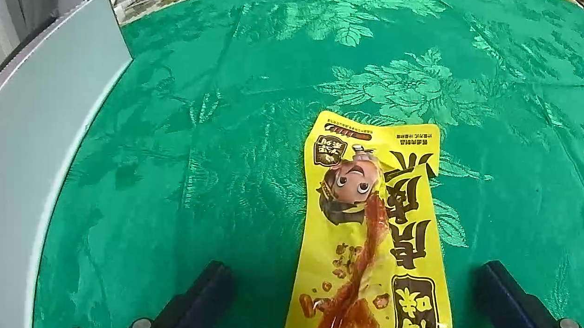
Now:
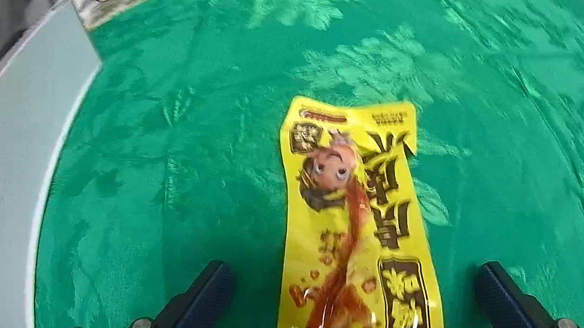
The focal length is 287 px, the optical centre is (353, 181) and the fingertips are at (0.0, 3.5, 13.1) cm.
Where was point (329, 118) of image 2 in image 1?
[354, 134]
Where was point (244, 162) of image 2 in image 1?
[266, 170]
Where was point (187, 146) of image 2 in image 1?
[209, 148]
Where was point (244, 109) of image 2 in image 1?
[270, 118]
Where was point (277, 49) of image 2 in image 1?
[306, 62]
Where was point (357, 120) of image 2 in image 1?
[382, 138]
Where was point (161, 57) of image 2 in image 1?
[191, 59]
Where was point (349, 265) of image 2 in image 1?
[363, 280]
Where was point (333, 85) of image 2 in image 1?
[360, 103]
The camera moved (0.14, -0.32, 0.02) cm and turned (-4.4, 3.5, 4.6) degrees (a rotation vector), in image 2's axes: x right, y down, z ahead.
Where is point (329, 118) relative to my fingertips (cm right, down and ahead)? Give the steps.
In image 1: (354, 134)
Lens distortion: small
Corrected for the turn = (354, 134) rotated by (4.4, -3.5, -4.6) degrees = (332, 112)
Parallax in y = 112 − 118 = -6 px, too small to triangulate
Estimated depth ≈ 15.5 cm
Right of the camera = (x − centre x) × depth ÷ focal length = (329 − 353) × 15.5 ÷ 287 = -1.3 cm
Down from the camera = (y − centre y) × depth ÷ focal length = (118 − 181) × 15.5 ÷ 287 = -3.4 cm
Offset = (right, down, depth) − fingertips = (-1.3, -3.4, 15.5) − (0.0, 3.5, 13.1) = (-1.3, -6.9, 2.4) cm
Between the fingers? no
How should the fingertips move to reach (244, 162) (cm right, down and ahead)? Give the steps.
In image 1: (266, 170)
Lens distortion: small
Corrected for the turn = (266, 170) rotated by (4.4, -3.5, -4.6) degrees = (244, 155)
Parallax in y = 155 − 162 = -7 px, too small to triangulate
Estimated depth ≈ 14.1 cm
Right of the camera ≈ -5.6 cm
Down from the camera ≈ -1.0 cm
Offset = (right, down, depth) − fingertips = (-5.6, -1.0, 14.1) − (0.0, 3.5, 13.1) = (-5.6, -4.5, 1.0) cm
Between the fingers? no
